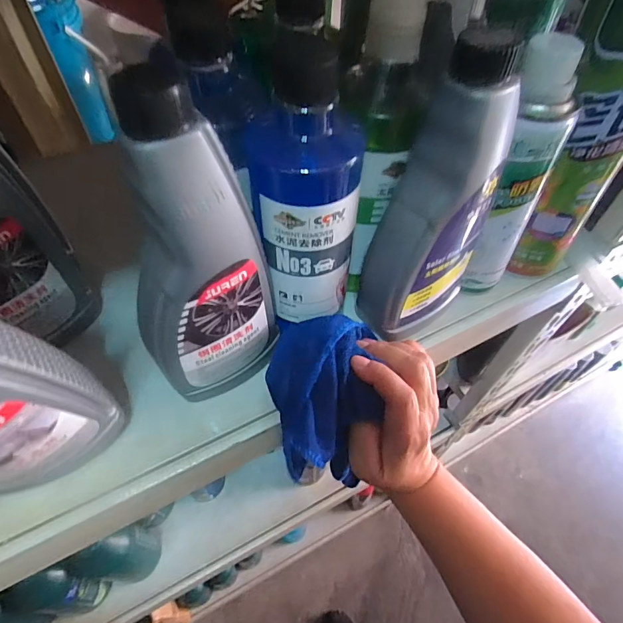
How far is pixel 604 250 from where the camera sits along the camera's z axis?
1.206ft

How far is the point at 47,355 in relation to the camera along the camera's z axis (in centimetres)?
21.2

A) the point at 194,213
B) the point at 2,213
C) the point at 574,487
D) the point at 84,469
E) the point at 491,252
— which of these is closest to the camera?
the point at 194,213

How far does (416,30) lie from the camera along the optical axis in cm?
22.9

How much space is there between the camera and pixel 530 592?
289mm

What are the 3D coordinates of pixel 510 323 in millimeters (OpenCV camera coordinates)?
(186, 12, 394)

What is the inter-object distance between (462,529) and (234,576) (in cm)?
91.0

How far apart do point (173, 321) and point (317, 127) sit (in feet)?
0.422

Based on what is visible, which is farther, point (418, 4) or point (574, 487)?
point (574, 487)

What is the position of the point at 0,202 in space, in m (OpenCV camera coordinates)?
(-0.182, -0.063, 0.246)

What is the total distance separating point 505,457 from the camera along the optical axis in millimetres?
1374

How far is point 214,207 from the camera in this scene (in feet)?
0.643

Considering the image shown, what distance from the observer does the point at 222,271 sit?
8.76 inches

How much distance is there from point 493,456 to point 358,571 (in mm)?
552

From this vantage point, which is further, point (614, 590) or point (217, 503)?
point (614, 590)

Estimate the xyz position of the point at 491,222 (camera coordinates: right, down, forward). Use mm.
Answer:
(129, -64, 301)

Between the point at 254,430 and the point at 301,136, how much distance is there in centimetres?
19.4

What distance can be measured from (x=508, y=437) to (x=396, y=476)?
1252 mm

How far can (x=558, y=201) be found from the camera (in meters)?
0.310

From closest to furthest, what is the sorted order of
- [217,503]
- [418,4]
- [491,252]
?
1. [418,4]
2. [491,252]
3. [217,503]

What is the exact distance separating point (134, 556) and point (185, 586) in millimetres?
110

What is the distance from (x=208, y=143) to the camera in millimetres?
179

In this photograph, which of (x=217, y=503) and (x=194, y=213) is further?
(x=217, y=503)
